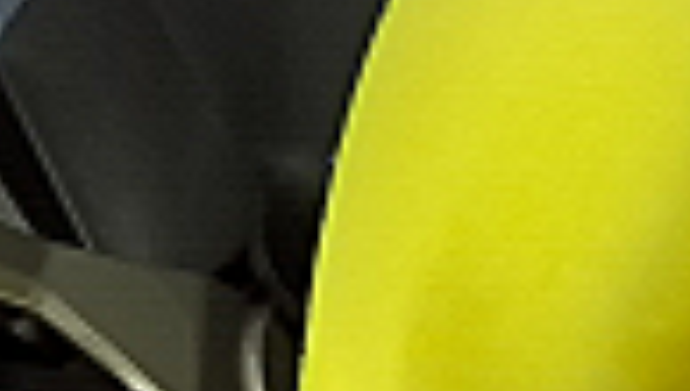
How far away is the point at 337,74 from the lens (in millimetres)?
312

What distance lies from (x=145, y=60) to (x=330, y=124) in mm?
153

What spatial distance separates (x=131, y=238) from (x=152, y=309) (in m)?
0.157

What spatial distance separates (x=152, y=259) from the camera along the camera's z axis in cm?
42.6

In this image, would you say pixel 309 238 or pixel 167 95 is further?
pixel 167 95

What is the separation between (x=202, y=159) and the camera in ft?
1.296

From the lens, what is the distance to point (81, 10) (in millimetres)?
432

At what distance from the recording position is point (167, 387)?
0.880 ft

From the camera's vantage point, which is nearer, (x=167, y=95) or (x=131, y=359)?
(x=131, y=359)

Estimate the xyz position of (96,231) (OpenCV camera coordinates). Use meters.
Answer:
(-0.176, 0.026, 0.448)

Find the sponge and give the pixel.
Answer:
(679, 209)

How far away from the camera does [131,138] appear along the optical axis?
42.3 cm

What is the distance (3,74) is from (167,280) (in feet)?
0.942

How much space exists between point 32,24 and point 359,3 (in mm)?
287

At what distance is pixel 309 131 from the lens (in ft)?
1.088

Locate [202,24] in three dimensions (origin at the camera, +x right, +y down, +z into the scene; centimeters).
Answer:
(-7.7, -9.3, 35.2)

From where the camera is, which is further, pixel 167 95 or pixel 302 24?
pixel 167 95

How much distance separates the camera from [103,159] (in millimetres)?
440
